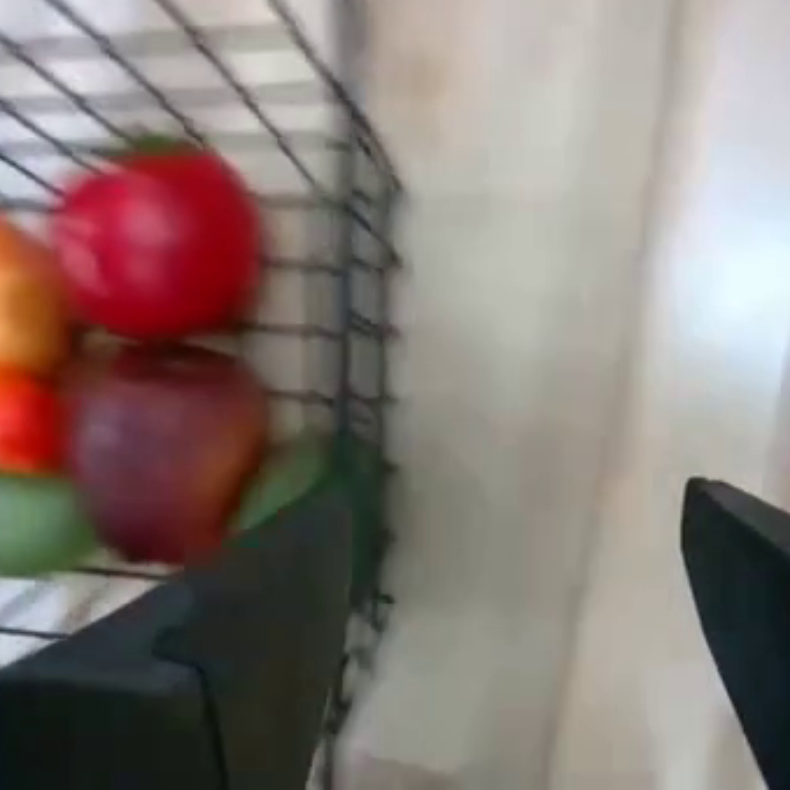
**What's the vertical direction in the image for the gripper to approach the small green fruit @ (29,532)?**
down

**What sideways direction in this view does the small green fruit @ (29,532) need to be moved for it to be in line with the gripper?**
right

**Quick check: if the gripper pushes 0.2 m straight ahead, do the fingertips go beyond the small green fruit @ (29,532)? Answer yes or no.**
yes

